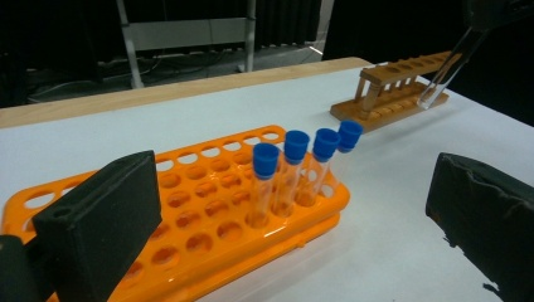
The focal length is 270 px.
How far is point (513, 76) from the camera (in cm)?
82.0
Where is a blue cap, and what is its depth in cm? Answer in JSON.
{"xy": [297, 139], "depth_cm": 17.6}
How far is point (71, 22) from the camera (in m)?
1.310
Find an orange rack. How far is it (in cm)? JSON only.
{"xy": [204, 248], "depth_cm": 18.8}
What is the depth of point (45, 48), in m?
1.468
